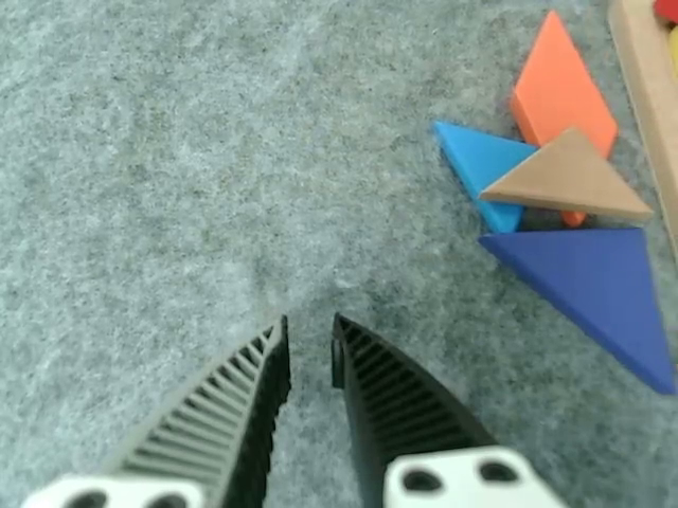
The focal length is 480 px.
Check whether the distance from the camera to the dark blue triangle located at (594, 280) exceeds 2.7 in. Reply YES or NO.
YES
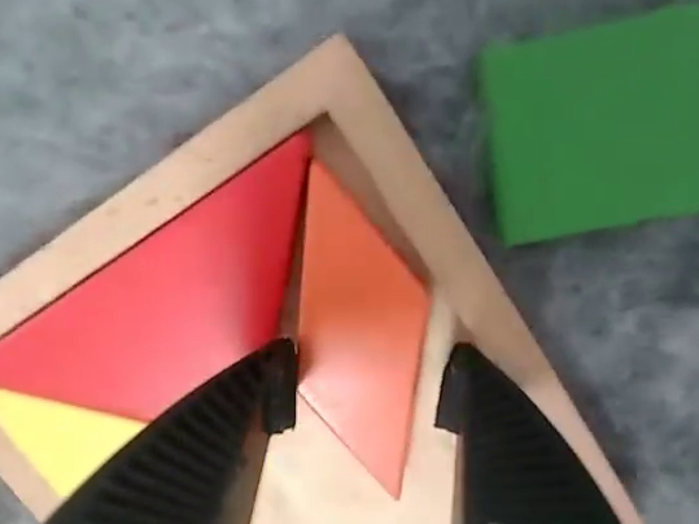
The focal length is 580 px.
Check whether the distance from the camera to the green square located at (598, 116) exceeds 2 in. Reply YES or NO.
YES
